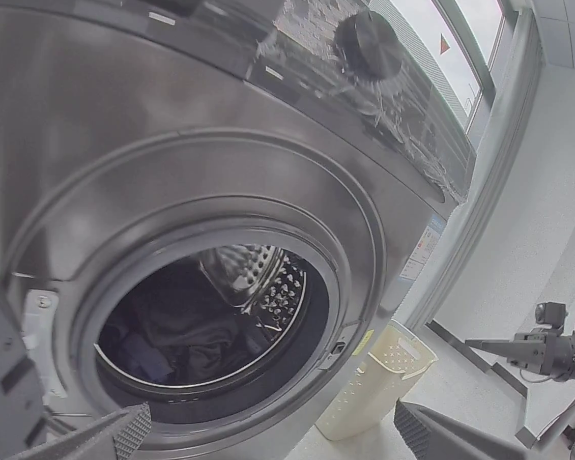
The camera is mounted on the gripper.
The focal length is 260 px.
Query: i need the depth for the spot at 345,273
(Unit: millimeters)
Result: 315 millimeters
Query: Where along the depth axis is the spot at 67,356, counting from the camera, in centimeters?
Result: 16.6 centimeters
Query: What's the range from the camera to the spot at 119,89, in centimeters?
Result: 12.9 centimeters
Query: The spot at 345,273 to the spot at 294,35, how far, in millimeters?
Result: 248 millimeters
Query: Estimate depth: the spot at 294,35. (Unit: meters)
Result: 0.160 meters
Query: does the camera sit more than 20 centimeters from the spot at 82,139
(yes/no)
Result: No
